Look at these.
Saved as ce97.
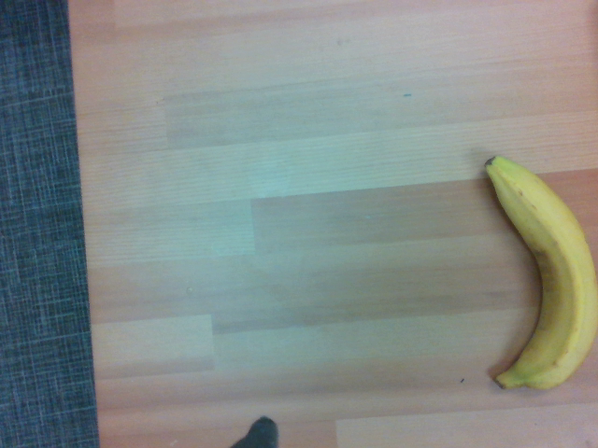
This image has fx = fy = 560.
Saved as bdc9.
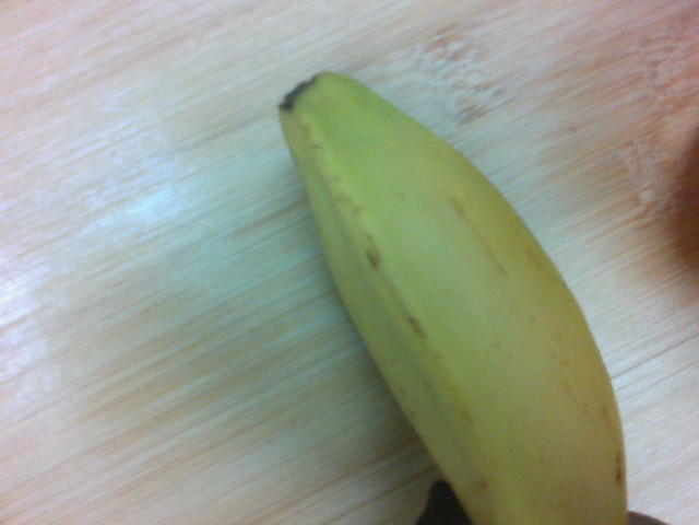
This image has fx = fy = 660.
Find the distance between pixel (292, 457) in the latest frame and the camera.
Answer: 14.5 centimetres.
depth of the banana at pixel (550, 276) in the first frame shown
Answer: 40.1 centimetres.
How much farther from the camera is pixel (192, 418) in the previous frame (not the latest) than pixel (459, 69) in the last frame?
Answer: 28.4 centimetres.
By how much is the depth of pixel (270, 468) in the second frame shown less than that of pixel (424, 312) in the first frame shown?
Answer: 27.6 centimetres.
